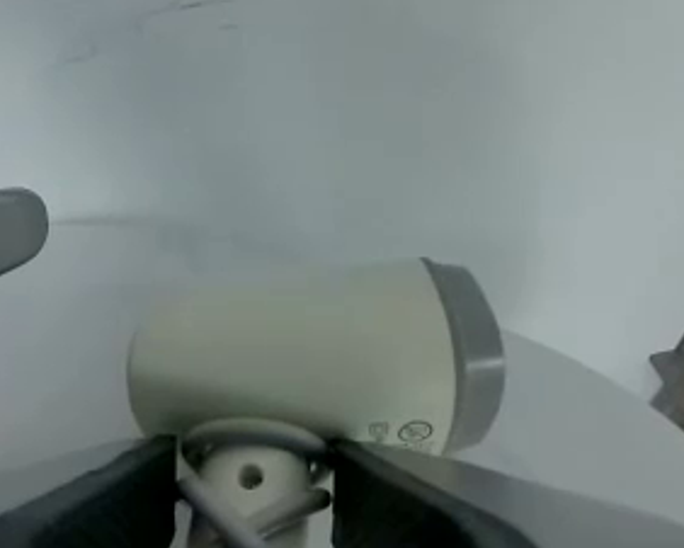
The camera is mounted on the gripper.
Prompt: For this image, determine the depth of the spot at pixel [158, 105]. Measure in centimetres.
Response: That's 27.6 cm.

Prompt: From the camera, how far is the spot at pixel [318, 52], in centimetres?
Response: I'd estimate 26.4 cm.

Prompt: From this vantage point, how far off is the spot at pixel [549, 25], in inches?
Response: I'd estimate 10.1 in.

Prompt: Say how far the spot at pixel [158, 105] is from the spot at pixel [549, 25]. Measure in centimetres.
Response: My estimate is 33.9 cm.

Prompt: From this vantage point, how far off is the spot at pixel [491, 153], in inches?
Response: Its depth is about 12.7 in.

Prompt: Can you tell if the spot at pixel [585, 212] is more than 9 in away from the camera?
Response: Yes

